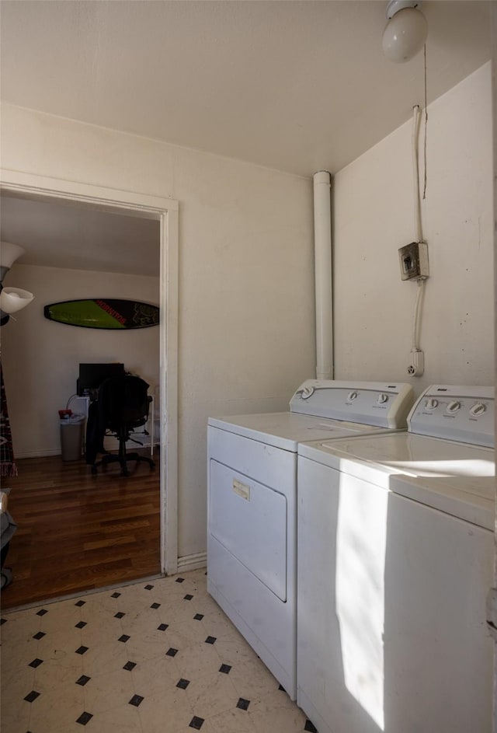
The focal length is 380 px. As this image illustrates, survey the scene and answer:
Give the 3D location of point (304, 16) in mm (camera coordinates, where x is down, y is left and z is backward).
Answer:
(-1204, -191, -1316)

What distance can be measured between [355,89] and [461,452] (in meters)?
1.57

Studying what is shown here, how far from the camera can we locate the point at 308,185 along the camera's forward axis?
246 cm

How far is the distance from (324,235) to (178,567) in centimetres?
210

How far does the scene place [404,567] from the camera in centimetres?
83

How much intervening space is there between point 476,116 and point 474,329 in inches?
34.2

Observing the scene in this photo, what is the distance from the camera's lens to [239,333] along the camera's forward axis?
226 cm

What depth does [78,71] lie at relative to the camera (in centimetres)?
156

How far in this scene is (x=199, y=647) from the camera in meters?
1.52

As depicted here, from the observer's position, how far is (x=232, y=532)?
1612 mm

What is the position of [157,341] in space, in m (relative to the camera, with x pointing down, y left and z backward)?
(-0.35, 1.30, -5.43)

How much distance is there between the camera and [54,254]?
4270mm

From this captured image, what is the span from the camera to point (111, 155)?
77.0 inches

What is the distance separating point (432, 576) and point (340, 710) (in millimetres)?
583

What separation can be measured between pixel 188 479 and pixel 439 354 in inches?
56.4

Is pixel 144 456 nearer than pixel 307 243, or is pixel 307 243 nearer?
pixel 307 243

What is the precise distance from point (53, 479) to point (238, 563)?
2.97 m

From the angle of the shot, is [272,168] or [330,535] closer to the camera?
[330,535]

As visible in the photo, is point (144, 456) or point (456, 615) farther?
point (144, 456)

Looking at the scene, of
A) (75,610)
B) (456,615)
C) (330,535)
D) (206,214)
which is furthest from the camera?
(206,214)

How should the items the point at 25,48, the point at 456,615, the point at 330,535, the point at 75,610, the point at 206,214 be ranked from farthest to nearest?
the point at 206,214, the point at 75,610, the point at 25,48, the point at 330,535, the point at 456,615

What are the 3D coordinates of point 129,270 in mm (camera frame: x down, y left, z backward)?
(-1253, 1564, -5012)

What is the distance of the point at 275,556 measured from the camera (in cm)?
132
